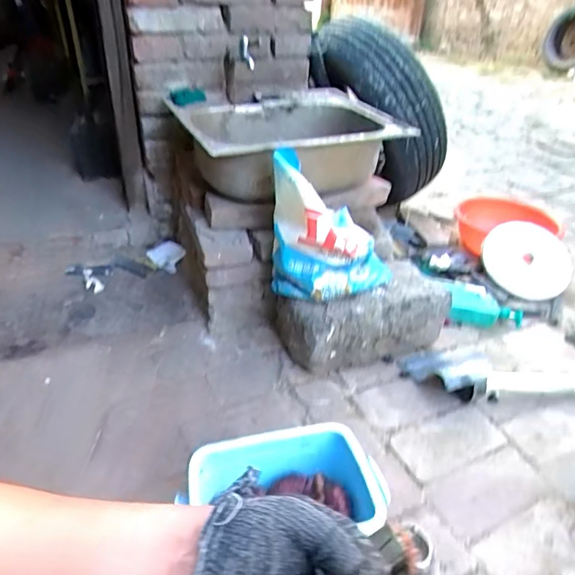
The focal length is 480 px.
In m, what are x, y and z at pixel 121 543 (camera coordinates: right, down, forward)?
(-0.103, 0.160, 0.296)

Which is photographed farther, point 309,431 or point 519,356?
point 519,356

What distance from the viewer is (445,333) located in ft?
4.036

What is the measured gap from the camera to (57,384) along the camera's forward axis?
1.072 m

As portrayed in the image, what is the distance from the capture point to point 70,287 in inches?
52.76

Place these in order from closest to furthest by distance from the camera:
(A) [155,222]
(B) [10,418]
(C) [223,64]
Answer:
1. (B) [10,418]
2. (C) [223,64]
3. (A) [155,222]

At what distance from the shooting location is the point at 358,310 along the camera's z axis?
1.017 meters

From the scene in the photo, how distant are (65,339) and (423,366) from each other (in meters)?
0.863

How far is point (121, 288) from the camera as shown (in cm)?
135.3

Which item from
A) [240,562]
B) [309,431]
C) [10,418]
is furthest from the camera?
[10,418]

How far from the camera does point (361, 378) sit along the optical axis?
3.592 feet

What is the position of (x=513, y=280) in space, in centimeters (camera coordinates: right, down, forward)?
(65.2, -2.0, 137.5)

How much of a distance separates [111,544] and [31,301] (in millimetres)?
1165

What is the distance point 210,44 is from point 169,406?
0.947 m

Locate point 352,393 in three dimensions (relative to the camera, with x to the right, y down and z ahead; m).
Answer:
(0.143, 0.233, 1.046)

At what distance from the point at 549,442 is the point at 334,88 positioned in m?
1.059

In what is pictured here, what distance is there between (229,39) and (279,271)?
0.682 m

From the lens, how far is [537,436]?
94.9 centimetres

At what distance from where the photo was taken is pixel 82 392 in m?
1.054

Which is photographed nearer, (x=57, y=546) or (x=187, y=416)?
(x=57, y=546)

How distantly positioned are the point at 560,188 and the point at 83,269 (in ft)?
6.000

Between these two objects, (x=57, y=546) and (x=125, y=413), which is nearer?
(x=57, y=546)

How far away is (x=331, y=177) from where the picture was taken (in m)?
1.124
